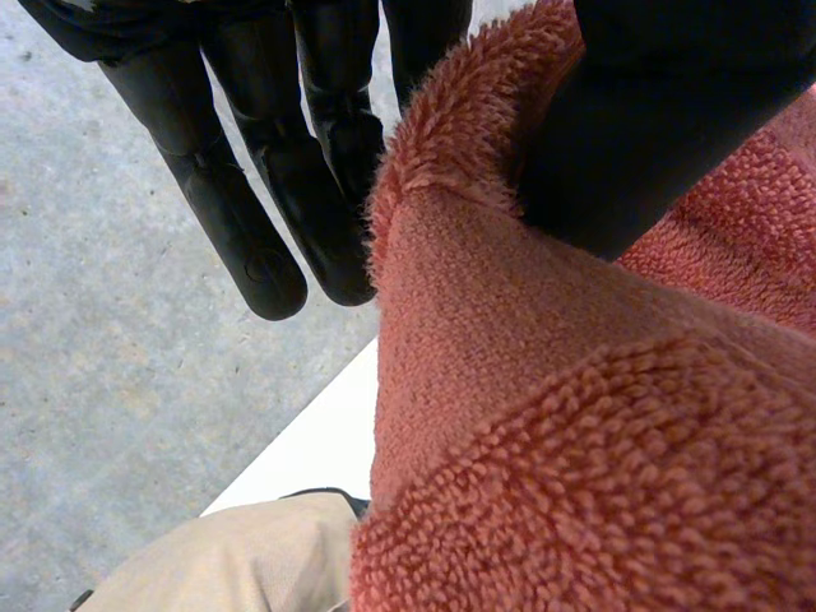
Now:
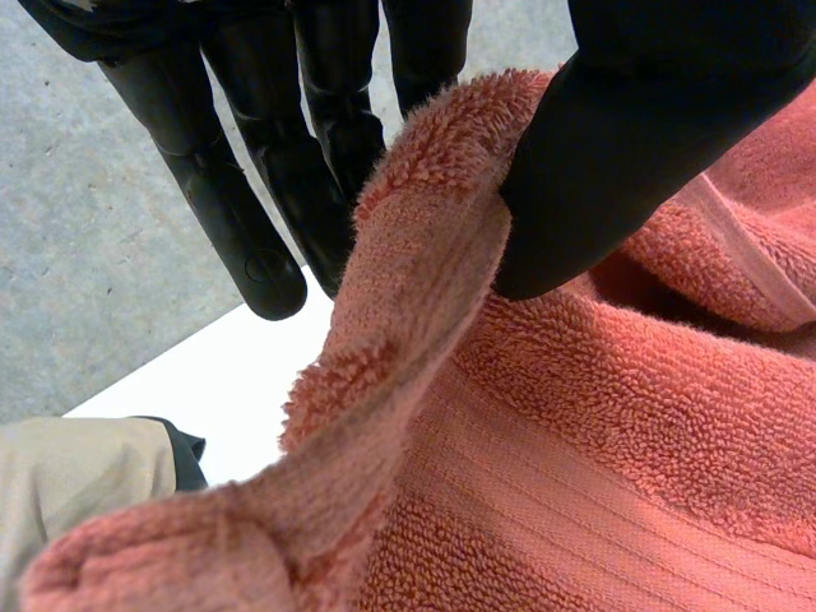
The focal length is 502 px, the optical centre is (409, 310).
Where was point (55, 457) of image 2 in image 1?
[265, 548]
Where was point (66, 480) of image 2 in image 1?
[282, 569]
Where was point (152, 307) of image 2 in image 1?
[276, 377]
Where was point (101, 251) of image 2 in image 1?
[223, 334]
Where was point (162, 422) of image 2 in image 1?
[338, 493]
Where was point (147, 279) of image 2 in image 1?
[267, 351]
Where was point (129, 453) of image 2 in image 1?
[325, 531]
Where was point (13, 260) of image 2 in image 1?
[152, 360]
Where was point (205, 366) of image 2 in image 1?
[344, 424]
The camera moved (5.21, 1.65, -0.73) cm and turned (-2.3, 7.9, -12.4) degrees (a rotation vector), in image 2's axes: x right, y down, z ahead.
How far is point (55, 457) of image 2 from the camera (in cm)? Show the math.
Same point in image 1: (265, 548)
Lens distortion: small
Without the rotation = (265, 548) rotated by (2.3, -7.9, 12.4) degrees = (141, 492)
Disparity in x = 141 - 55 = 86 px
Pixels from centre = 141 - 409 = -268 px
Depth = (focal length * move right - pixels from centre * move ahead) / disparity = (502 * 5.21 - (-268) * (-0.73)) / 86 = (2615.42 - 195.64) / 86 = 2419.78 / 86 = 28.1 cm
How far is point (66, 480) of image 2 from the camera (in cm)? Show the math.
Same point in image 1: (282, 569)
Lens distortion: small
Without the rotation = (282, 569) rotated by (2.3, -7.9, 12.4) degrees = (155, 515)
Disparity in x = 155 - 66 = 89 px
Pixels from centre = 155 - 409 = -254 px
Depth = (focal length * move right - pixels from centre * move ahead) / disparity = (502 * 5.21 - (-254) * (-0.73)) / 89 = (2615.42 - 185.42) / 89 = 2430 / 89 = 27.3 cm
